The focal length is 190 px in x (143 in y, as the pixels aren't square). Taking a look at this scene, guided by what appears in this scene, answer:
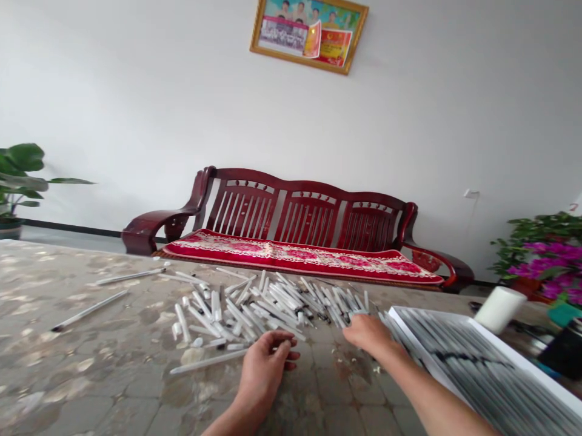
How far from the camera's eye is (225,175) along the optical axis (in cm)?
143.1

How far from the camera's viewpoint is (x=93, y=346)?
33.8 cm

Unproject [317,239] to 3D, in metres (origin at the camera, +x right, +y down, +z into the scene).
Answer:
(0.205, 0.217, 1.496)

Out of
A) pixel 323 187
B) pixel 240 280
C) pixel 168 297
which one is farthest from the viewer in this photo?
pixel 323 187

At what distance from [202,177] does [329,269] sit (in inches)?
45.57

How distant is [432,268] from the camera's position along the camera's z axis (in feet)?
4.113

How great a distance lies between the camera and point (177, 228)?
3.820ft

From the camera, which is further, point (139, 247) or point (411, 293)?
point (139, 247)

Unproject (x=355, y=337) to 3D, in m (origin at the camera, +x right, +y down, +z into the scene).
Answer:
(0.126, 0.312, 0.377)

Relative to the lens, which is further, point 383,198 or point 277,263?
point 383,198

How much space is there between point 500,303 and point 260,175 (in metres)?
1.442

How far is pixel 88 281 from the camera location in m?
0.494

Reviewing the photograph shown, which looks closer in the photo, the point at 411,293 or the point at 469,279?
the point at 411,293

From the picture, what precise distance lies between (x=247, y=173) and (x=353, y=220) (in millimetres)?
964

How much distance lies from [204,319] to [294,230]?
1.084m

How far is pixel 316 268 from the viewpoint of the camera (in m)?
1.007

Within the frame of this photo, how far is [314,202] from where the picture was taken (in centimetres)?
147.6

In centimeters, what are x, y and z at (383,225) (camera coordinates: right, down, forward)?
(78.3, 8.1, 158.6)

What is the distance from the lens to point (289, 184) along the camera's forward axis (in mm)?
1432

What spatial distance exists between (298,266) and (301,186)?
813 mm

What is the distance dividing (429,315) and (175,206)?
1.681m

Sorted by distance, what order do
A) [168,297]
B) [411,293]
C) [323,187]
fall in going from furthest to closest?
[323,187]
[411,293]
[168,297]

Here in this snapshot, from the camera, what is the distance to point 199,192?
54.14 inches
